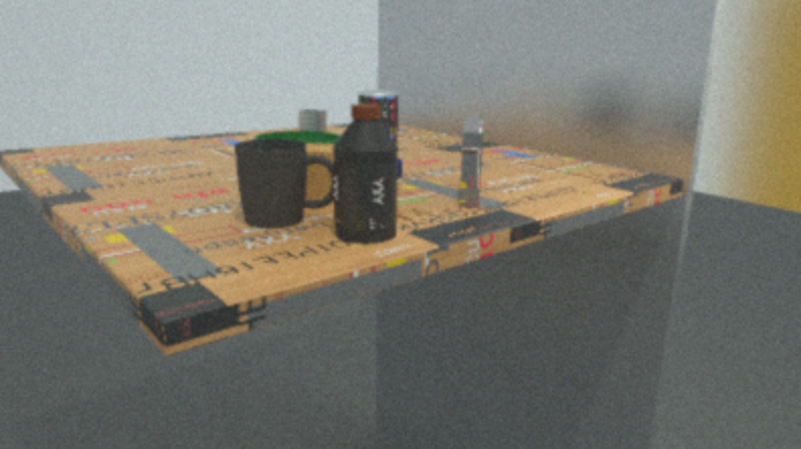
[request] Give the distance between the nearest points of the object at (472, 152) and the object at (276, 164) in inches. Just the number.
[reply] 6.3
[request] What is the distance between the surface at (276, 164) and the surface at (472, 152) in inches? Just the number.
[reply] 9.5
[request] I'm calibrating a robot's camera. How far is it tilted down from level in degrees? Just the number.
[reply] 17
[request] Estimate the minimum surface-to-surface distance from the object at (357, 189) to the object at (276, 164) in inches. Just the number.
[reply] 0.5
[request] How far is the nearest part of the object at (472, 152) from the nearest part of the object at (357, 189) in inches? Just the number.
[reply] 4.9
